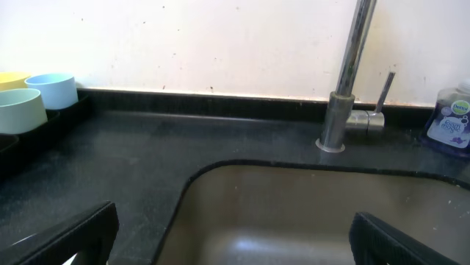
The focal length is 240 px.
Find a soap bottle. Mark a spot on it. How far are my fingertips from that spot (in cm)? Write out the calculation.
Where the fingertips would meet: at (234, 220), depth ≈ 9.7 cm
Soap bottle: at (452, 117), depth ≈ 38.6 cm
Forward = object depth − fingertip depth = 38.6 − 9.7 = 28.9 cm
Right of the fingertips ≈ 35.2 cm
Down from the fingertips ≈ -6.3 cm
Distance = √(forward² + right² + down²) = √(28.9² + 35.2² + (-6.3)²) = 46.0 cm
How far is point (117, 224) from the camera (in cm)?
9.9
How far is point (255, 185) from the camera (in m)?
0.340
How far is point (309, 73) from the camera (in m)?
0.463
